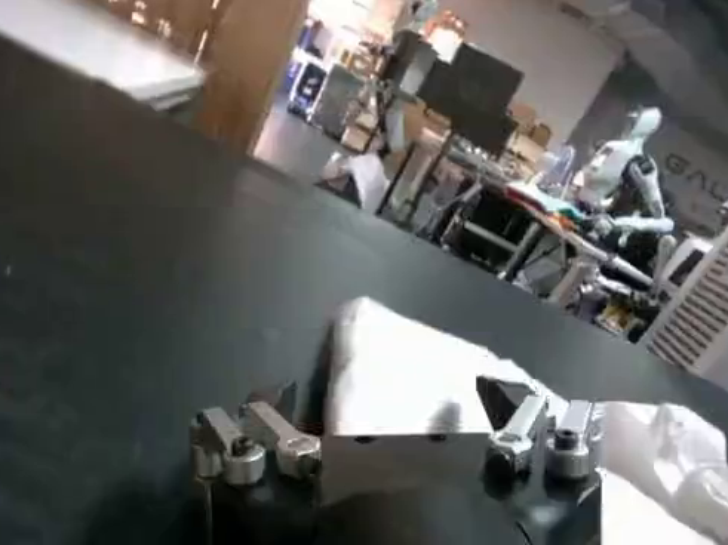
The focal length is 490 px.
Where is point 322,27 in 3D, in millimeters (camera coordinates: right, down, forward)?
(-552, -3253, 6472)

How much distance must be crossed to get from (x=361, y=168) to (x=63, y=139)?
3.154 metres

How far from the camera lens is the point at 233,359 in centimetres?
23.6

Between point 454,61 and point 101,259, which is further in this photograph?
point 454,61

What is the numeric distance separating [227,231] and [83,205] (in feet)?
0.315

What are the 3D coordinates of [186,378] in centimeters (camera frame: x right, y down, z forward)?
(-7.6, 4.6, 21.0)

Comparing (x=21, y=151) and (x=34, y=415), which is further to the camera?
(x=21, y=151)

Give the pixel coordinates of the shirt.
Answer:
(406, 363)

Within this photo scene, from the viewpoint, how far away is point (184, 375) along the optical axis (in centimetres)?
21.1

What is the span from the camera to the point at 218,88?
1035 millimetres

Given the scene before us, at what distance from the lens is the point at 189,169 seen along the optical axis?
1.393 feet

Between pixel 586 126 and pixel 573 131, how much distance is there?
0.595ft

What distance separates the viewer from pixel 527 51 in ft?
21.772

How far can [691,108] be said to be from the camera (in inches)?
261.92

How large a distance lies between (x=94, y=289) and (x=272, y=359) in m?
0.090

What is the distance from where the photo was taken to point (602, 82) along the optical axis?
673.6 centimetres

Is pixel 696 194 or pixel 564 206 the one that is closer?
pixel 564 206

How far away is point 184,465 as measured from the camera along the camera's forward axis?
173 millimetres
